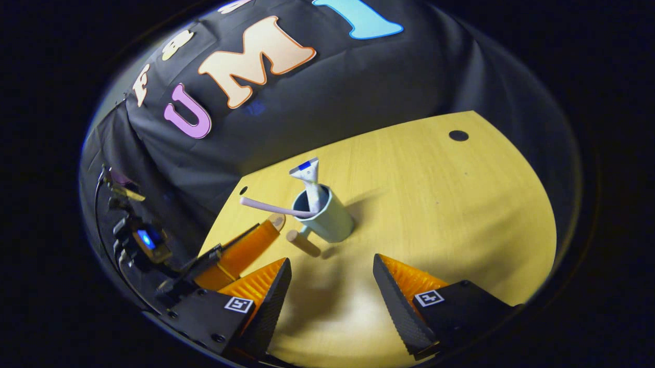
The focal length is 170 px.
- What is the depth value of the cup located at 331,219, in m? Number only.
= 0.256
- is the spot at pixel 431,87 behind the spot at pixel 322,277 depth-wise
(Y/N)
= Y
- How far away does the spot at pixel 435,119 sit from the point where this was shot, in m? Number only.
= 0.412
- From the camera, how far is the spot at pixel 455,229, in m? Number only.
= 0.194
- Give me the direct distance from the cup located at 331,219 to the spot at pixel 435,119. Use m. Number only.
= 0.474
